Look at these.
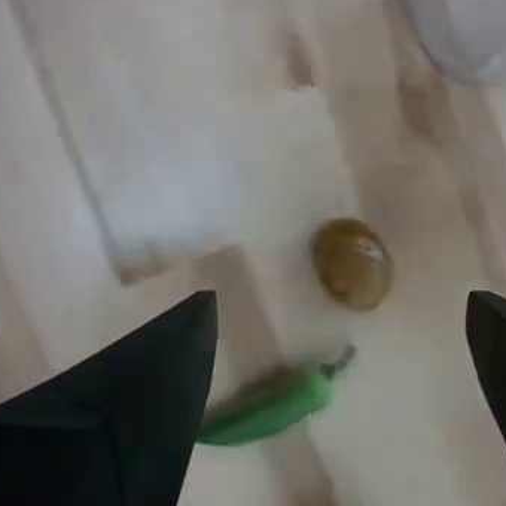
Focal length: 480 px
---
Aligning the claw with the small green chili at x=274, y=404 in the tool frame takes 0.9 in left and 2.1 in down.
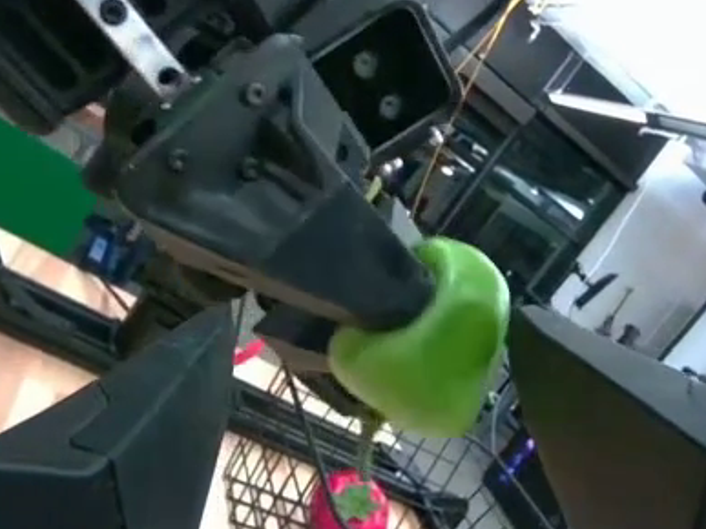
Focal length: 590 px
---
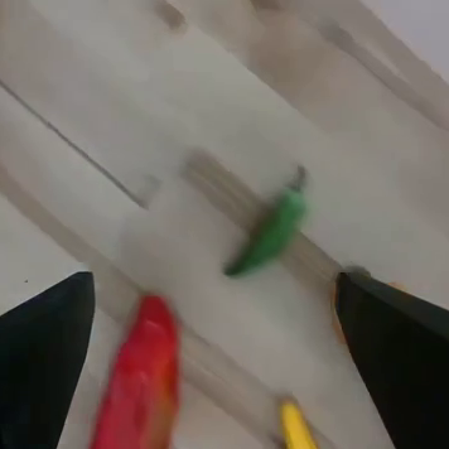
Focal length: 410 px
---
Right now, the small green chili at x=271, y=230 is 3.7 in from the gripper tips.
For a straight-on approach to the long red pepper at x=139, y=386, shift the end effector 1.3 in left and 3.2 in down.
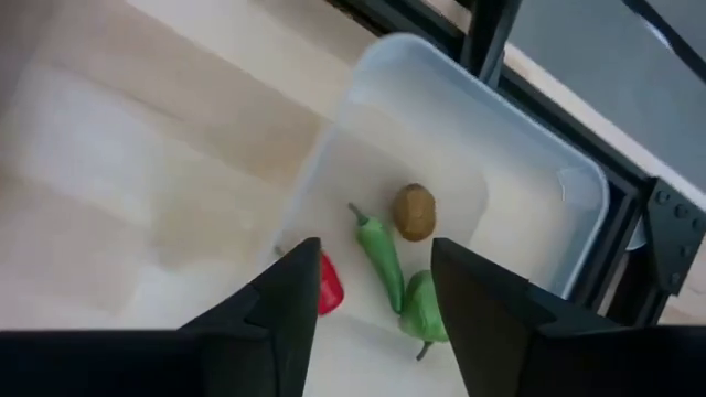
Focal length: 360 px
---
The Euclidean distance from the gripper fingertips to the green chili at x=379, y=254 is 3.1 in.
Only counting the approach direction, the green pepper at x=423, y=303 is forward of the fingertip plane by 2.3 in.
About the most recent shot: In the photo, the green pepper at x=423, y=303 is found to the right of the gripper.
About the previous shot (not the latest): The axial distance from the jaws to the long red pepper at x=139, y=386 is 2.2 in.
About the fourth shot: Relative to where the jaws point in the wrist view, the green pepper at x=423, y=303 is 2.4 in down.
